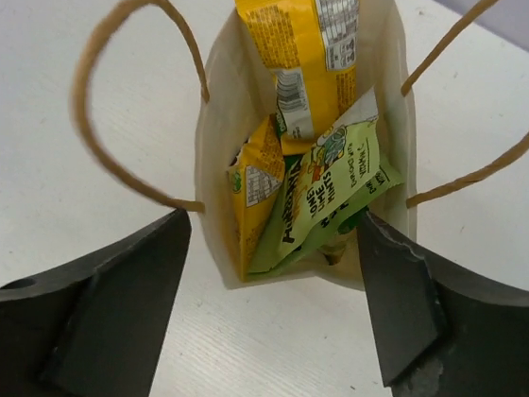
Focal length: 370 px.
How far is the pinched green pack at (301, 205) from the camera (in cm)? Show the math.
Actual size ≈ 9.5 cm
Opposite edges: (252, 258), (375, 126)
Apparent size = √((375 - 252)² + (258 - 126)²) = 180 px
Depth = focal length × actual size / apparent size = 370 × 9.5 / 180 = 19.5 cm
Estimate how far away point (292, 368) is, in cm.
35.0
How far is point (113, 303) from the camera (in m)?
0.09
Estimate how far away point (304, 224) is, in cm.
19.6
